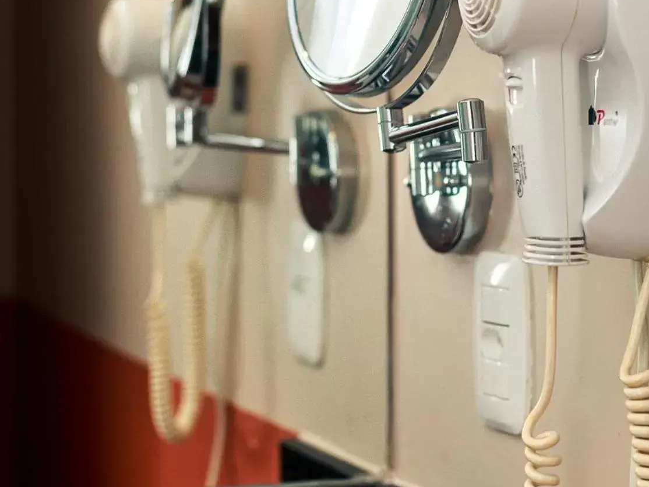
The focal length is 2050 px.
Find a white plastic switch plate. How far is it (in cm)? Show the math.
Position in the image: (501, 340)
Edges: (496, 252), (510, 434)
Size in pixels = sqrt((510 - 496)^2 + (434 - 252)^2) = 183 px
Real size ≈ 11.7 cm
Depth = focal length * real size / size in pixels = 2050 * 11.7 / 183 = 131.1 cm
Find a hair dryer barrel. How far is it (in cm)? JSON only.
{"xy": [542, 58], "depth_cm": 110.6}
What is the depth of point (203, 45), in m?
1.531
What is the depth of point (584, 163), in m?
1.125
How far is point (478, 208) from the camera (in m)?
1.339
